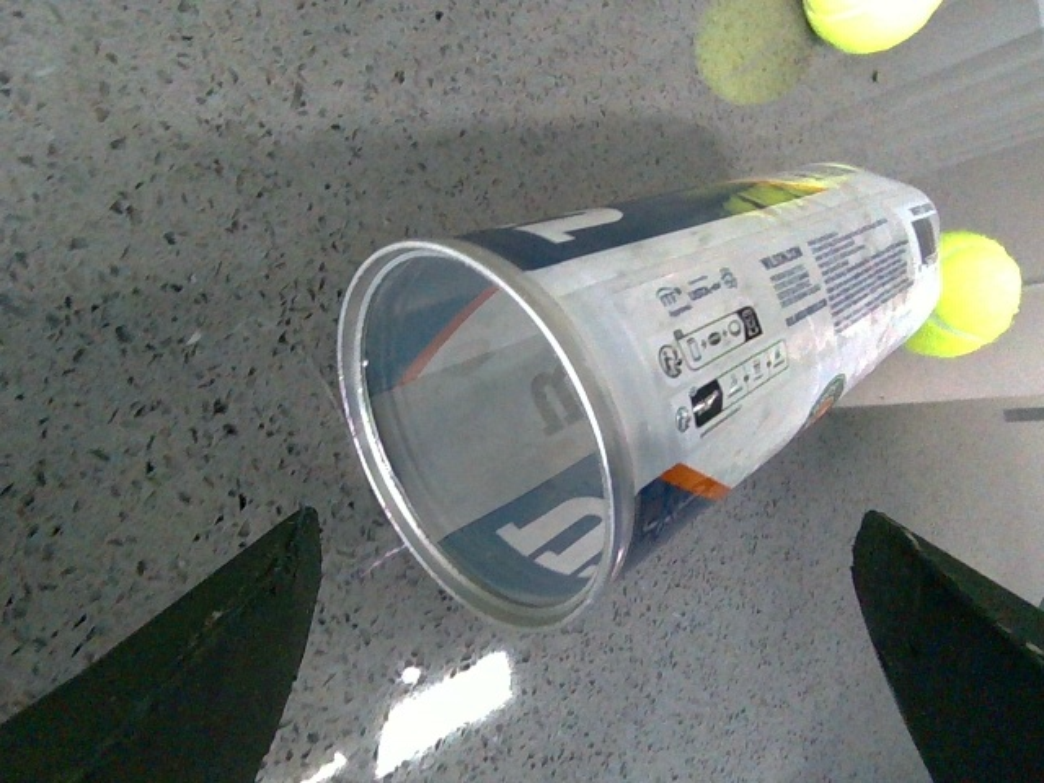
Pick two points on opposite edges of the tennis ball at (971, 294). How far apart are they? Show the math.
Actual span ≈ 6.3 cm
Endpoints: (952, 356), (990, 239)
Span in pixels = √((990 − 952)² + (356 − 239)²) = 123 px
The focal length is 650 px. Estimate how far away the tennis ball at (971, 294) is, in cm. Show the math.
Distance from the camera = focal length × actual span / span in pixels = 650 × 6.3 / 123 = 33.3 cm
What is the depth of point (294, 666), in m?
0.093
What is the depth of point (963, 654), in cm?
7.8
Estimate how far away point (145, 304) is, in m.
0.118
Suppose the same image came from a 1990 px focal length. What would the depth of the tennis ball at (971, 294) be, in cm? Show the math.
Distance from the camera = focal length × actual span / span in pixels = 1990 × 6.3 / 123 = 101.9 cm
